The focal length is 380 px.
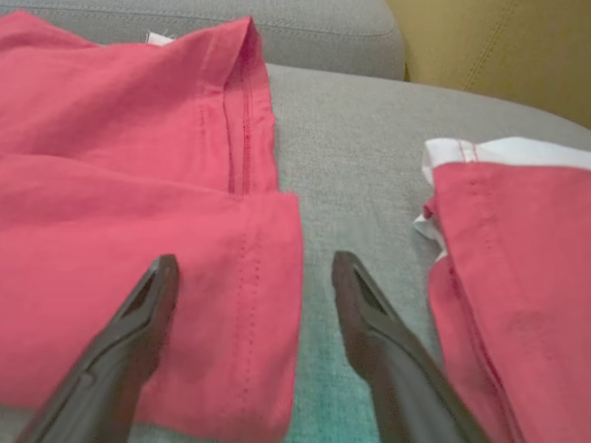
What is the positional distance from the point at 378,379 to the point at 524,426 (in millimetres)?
45

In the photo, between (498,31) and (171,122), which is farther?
(498,31)

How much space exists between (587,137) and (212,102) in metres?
0.297

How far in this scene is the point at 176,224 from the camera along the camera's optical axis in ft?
0.407

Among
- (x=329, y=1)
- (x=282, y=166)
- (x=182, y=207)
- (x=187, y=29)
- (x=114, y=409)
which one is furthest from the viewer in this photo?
(x=329, y=1)

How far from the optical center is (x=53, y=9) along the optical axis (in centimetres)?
37.4

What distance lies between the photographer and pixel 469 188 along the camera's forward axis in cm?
14.3

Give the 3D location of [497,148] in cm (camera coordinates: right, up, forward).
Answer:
(7.7, 2.8, 15.6)

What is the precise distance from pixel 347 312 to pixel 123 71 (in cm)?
16.4

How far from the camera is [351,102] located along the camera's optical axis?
0.805 feet

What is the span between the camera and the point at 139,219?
126 mm

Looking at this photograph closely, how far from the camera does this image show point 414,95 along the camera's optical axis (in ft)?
0.931

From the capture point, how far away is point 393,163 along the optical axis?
0.649 ft

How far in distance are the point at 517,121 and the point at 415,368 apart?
0.915 feet

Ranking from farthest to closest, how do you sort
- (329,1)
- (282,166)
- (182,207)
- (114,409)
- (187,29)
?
(329,1), (187,29), (282,166), (182,207), (114,409)

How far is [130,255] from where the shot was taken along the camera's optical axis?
112 millimetres

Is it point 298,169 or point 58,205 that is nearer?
point 58,205

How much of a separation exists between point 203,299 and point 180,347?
15 mm

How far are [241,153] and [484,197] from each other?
0.323 feet

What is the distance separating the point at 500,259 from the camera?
125mm

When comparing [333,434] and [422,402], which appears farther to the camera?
[333,434]

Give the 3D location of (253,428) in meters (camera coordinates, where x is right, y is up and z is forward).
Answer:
(-0.010, -0.050, 0.090)

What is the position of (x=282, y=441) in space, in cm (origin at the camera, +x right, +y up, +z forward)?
(-0.3, -5.8, 9.9)
